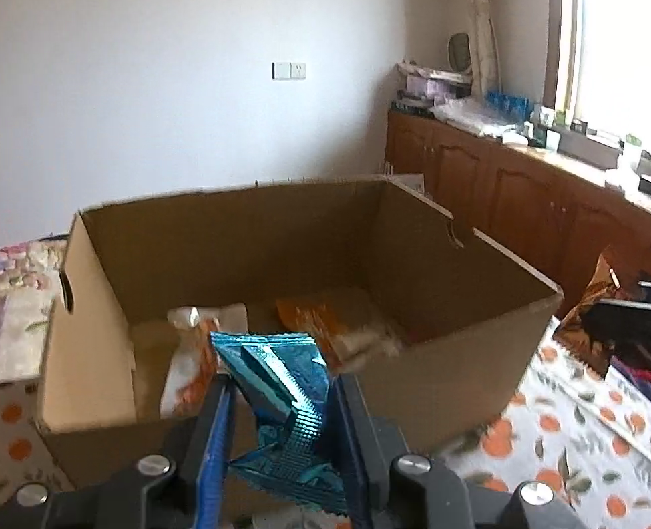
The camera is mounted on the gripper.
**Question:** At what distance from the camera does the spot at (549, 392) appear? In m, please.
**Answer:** 0.328 m.

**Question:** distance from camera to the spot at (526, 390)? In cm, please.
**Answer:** 32.9 cm.

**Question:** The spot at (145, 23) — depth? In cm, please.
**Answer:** 144.3 cm.

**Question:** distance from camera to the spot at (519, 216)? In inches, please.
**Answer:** 59.5 in.

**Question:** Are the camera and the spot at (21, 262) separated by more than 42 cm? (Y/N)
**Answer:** Y.

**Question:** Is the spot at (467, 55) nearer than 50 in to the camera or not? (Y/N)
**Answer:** N.

